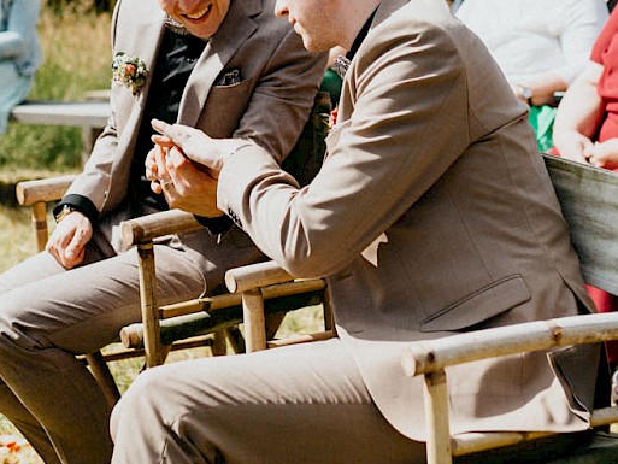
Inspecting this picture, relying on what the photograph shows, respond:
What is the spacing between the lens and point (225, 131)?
341cm

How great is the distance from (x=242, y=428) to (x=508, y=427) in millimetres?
506

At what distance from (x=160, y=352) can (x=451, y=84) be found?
1352 millimetres

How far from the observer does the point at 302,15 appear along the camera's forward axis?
7.98ft

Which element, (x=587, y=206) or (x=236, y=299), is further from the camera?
(x=236, y=299)

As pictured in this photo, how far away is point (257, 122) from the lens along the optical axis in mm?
3325

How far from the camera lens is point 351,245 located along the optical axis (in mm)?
2224

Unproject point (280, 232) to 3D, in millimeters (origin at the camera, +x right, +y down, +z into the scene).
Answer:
(-56, 0, 2272)

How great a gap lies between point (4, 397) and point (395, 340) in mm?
1439

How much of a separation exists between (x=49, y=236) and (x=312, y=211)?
5.47 feet

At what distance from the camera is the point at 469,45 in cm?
222

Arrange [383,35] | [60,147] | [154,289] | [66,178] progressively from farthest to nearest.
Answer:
[60,147]
[66,178]
[154,289]
[383,35]

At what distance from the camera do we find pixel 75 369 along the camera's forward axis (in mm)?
3165

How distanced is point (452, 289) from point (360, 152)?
0.34 metres

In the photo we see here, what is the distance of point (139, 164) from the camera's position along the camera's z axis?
11.7ft

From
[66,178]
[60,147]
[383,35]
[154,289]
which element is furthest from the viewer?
[60,147]

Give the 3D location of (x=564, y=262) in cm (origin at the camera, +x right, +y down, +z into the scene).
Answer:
(54, 6, 240)

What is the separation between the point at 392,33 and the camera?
2213 millimetres

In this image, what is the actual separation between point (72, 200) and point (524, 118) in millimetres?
1642

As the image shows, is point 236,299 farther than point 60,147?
No

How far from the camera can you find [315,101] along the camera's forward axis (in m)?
3.54

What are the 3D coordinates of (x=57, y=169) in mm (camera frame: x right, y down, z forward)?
(-2008, -506, 9438)

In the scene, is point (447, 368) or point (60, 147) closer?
point (447, 368)
